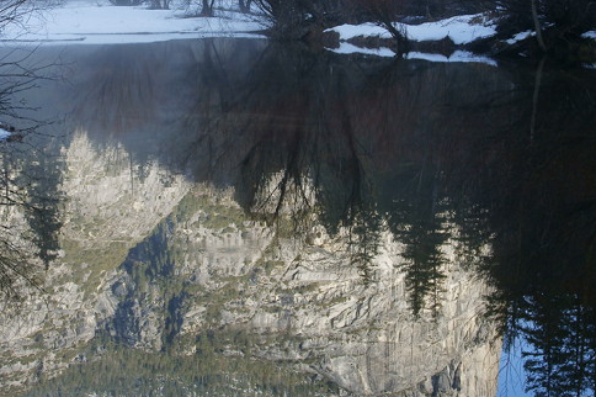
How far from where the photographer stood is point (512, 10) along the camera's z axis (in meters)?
25.0

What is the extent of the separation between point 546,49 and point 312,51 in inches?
280

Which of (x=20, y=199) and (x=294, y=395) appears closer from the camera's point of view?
(x=294, y=395)

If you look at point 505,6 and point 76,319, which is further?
point 505,6

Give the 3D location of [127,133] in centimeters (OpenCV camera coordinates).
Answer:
(-213, -81, 1225)

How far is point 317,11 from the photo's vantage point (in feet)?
101

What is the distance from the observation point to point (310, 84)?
18198mm

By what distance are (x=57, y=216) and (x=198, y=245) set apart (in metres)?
1.35

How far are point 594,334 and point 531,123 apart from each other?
24.0ft

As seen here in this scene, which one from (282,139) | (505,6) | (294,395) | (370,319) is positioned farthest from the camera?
(505,6)

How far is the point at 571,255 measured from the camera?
6.00 meters

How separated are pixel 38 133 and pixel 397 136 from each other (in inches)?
180

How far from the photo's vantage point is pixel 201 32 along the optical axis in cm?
3867

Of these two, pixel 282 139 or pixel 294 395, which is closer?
pixel 294 395

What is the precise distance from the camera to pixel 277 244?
6658mm

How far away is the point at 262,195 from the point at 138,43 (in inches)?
1048

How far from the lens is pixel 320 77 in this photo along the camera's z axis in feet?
64.7

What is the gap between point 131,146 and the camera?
440 inches

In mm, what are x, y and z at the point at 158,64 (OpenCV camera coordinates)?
(-3445, -3299, 24115)

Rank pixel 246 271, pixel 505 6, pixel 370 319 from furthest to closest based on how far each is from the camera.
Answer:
pixel 505 6
pixel 246 271
pixel 370 319

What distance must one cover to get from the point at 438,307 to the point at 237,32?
1326 inches

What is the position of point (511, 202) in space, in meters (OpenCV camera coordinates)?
(1.55, 0.02, 7.47)

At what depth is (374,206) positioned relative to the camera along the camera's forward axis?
7.71 metres
